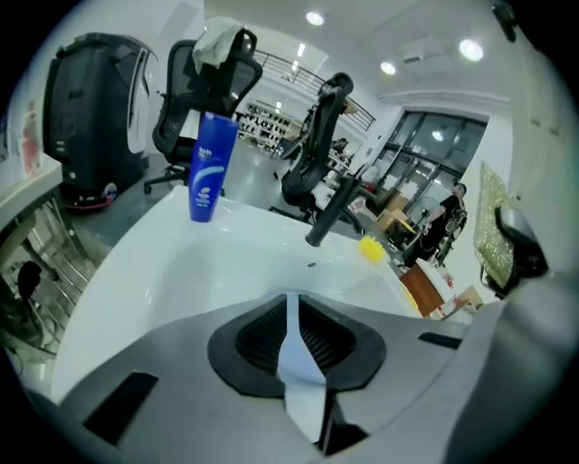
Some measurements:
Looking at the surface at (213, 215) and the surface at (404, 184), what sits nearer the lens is the surface at (213, 215).
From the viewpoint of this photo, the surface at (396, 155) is 3.8 metres away.
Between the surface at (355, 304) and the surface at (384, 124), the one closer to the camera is the surface at (355, 304).
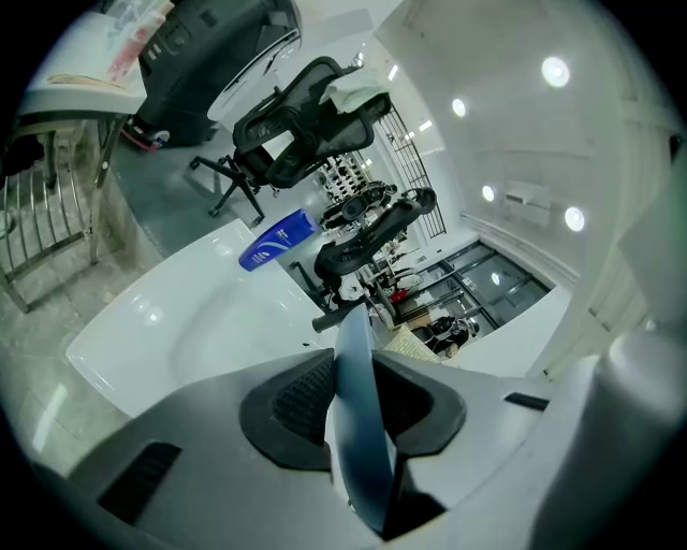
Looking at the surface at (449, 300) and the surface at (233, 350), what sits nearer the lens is the surface at (233, 350).
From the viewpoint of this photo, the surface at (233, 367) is 0.2 metres away.
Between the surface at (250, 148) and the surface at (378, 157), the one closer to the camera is the surface at (250, 148).
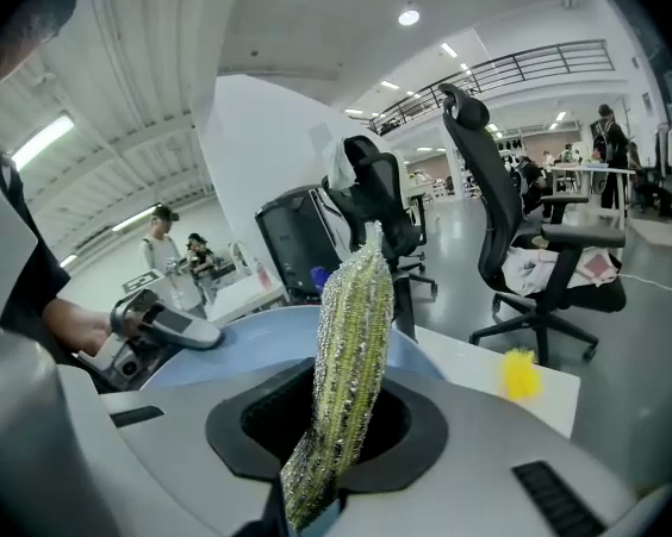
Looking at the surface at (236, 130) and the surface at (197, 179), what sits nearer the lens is the surface at (236, 130).
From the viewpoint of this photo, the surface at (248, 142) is 1.6 metres away.
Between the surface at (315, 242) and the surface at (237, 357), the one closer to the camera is the surface at (237, 357).
